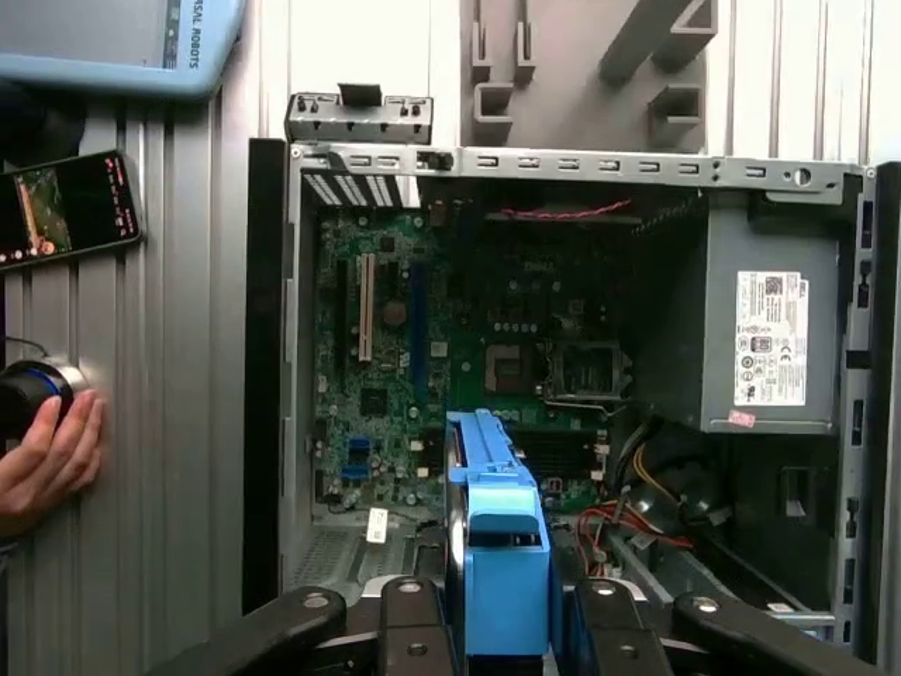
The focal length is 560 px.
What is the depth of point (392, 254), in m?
0.455
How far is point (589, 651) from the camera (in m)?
0.097
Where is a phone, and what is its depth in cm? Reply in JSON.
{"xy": [71, 207], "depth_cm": 45.6}
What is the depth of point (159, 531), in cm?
47.5
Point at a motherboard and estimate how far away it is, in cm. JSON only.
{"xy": [483, 313], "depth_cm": 45.9}
